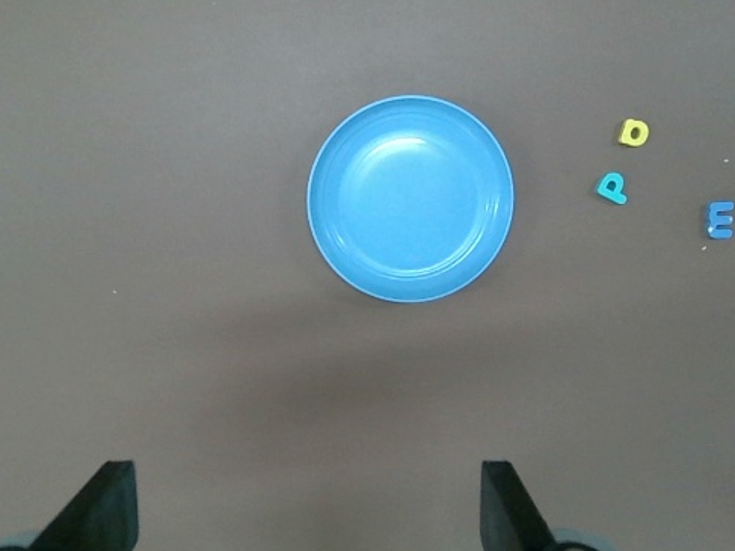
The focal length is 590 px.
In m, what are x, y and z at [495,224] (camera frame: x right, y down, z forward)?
(0.124, -0.050, 0.571)

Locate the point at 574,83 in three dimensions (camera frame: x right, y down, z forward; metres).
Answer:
(0.201, -0.187, 0.567)

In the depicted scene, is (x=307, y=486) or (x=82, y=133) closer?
(x=82, y=133)

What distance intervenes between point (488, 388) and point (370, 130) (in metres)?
0.29

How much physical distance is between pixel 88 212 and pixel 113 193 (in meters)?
0.03

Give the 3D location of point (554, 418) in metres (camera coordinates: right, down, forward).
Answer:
(0.198, 0.152, 0.633)

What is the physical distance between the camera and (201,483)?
2.084 feet

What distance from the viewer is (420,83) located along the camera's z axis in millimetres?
562

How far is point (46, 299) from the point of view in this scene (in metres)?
0.59

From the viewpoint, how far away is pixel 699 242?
60.2 centimetres

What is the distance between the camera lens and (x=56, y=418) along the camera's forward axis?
61.6 centimetres

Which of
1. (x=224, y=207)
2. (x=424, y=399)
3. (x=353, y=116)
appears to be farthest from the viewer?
(x=424, y=399)

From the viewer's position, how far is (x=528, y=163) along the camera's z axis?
22.84 inches

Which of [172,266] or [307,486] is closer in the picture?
[172,266]

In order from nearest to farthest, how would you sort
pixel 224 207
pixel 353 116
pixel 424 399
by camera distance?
pixel 353 116
pixel 224 207
pixel 424 399

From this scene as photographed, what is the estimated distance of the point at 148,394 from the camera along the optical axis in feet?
2.01

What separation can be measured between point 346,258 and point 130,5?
12.57 inches

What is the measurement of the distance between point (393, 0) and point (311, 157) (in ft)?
0.55

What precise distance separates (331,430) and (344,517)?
10.2cm

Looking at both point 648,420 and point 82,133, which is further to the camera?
point 648,420

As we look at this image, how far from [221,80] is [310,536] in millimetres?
492

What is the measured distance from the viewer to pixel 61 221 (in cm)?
57.6

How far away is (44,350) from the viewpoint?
1.973ft
